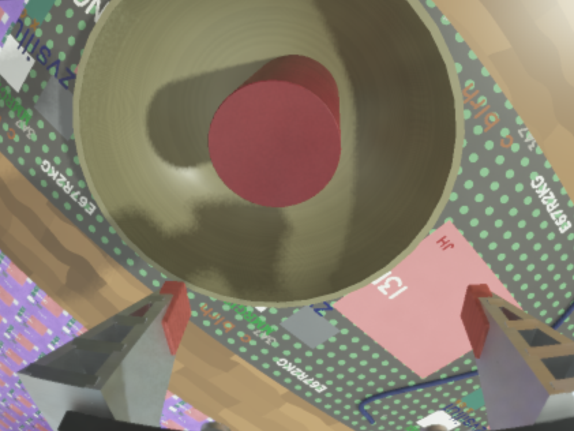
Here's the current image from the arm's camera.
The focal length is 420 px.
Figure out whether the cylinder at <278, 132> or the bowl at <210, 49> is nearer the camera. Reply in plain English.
The cylinder is nearer the lens.

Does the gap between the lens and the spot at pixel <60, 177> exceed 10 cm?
yes

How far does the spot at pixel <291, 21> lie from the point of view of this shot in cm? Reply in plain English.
About 15.8 cm.

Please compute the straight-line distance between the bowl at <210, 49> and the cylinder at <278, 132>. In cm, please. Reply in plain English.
Somewhere around 7.5 cm.

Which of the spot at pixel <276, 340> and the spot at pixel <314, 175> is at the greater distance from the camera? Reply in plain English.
The spot at pixel <276, 340>, it's more distant.

